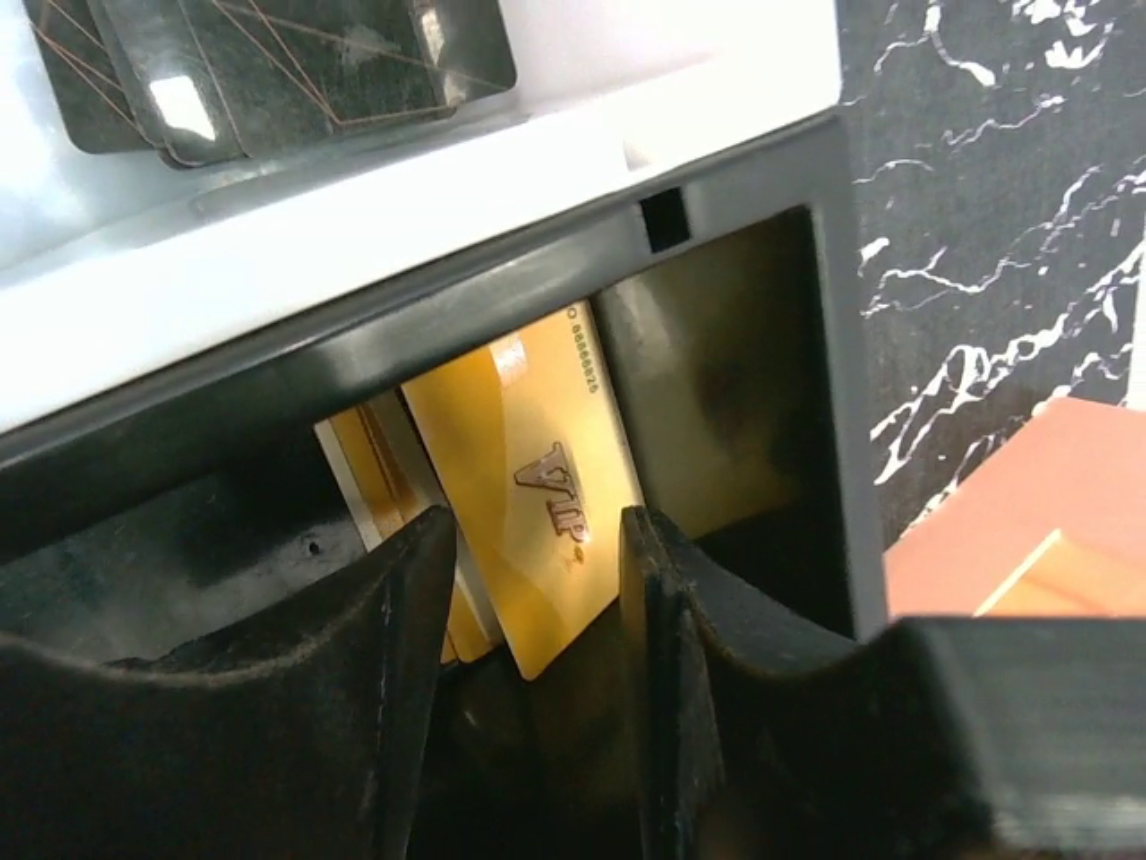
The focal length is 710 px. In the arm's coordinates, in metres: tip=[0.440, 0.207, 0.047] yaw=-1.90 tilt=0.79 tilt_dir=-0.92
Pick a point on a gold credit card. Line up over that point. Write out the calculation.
Gold credit card: pixel (538, 448)
Going straight down, the gripper lands at: (507, 496)
Gap right in the picture ≈ 0.008 m
Gap up in the picture ≈ 0.009 m
Picture right, in the arm's axes = (cos(yaw), sin(yaw)) = (cos(-1.90), sin(-1.90)) = (-0.323, -0.946)
Picture up, in the arm's axes = (-sin(yaw), cos(yaw)) = (0.946, -0.323)
Move = gap right * picture right + gap up * picture up = 0.008 * (-0.323, -0.946) + 0.009 * (0.946, -0.323) = (0.006, -0.010) m
Goal = tip + move = (0.440, 0.207) + (0.006, -0.010) = (0.446, 0.197) m
Distance to move = sqrt(0.006^2 + (-0.010)^2) = 0.012 m
Lined up already (within 0.02 m)? 0.012 < 0.02, so yes
